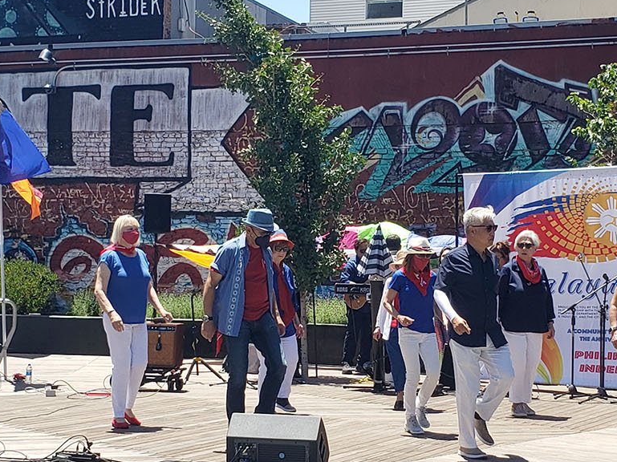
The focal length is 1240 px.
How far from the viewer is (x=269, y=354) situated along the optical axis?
32.9 feet

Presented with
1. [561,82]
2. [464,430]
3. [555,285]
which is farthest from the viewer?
[561,82]

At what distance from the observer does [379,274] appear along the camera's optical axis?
1546cm

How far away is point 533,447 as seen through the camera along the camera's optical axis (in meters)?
9.79

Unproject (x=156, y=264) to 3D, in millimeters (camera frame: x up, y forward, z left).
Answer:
(-594, 22218, 2694)

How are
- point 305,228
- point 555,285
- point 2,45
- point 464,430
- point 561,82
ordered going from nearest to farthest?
point 464,430 < point 555,285 < point 305,228 < point 561,82 < point 2,45

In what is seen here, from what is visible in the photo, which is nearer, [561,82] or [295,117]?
[295,117]

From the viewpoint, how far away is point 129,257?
10.2 m

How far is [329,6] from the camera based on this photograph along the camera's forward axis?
1812 inches

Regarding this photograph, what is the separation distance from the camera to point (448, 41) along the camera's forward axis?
2345 centimetres

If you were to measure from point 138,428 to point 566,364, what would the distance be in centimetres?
511

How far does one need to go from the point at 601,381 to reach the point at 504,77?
10.8m

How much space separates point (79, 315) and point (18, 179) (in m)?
6.01

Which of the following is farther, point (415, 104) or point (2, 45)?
point (2, 45)

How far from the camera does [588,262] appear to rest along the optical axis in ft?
44.3

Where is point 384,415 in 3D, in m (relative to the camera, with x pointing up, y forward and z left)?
(-1.78, 11.90, -0.73)

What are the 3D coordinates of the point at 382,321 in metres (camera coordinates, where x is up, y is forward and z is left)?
(-0.88, 12.14, -0.72)

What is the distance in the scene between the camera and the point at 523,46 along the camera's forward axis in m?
22.8

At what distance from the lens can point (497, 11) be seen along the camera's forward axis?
30573 millimetres

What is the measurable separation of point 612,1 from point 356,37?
8.56 m

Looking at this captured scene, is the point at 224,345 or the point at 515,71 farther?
the point at 515,71

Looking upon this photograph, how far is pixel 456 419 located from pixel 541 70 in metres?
12.2

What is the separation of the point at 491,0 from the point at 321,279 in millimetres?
15763
